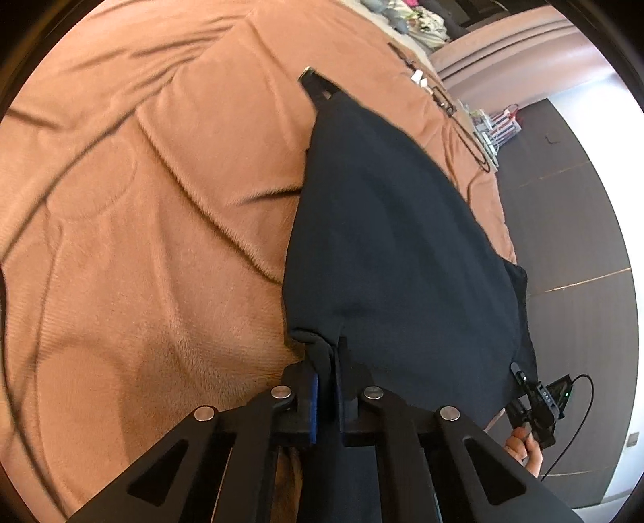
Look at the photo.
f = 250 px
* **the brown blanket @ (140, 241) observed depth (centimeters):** 8.2
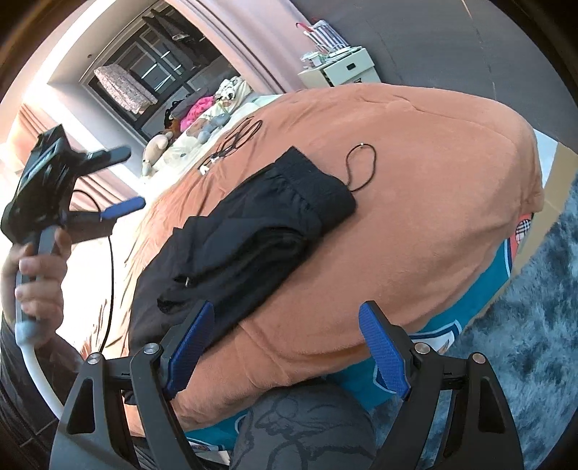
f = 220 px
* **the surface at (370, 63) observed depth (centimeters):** 115.3
